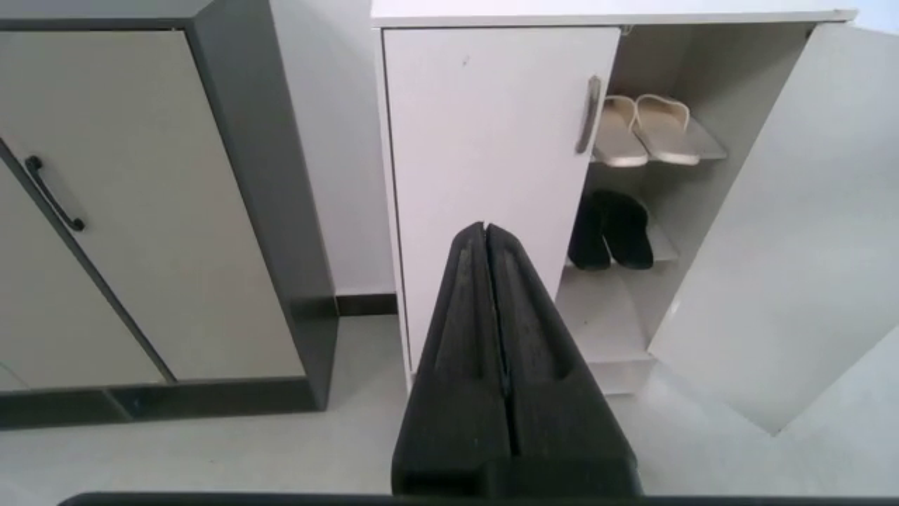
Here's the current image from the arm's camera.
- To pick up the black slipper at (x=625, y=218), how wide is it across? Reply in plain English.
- A grasp on the black slipper at (x=625, y=218) requires a jaw opening of about 87 millimeters.
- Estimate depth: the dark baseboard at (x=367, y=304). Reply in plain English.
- Measured from the camera, the dark baseboard at (x=367, y=304) is 1168 millimeters away.
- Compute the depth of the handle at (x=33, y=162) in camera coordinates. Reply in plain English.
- The distance between the lens and the handle at (x=33, y=162) is 549 millimeters.
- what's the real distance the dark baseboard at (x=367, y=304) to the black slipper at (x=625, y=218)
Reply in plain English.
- Taking depth into account, the dark baseboard at (x=367, y=304) and the black slipper at (x=625, y=218) are 643 millimeters apart.
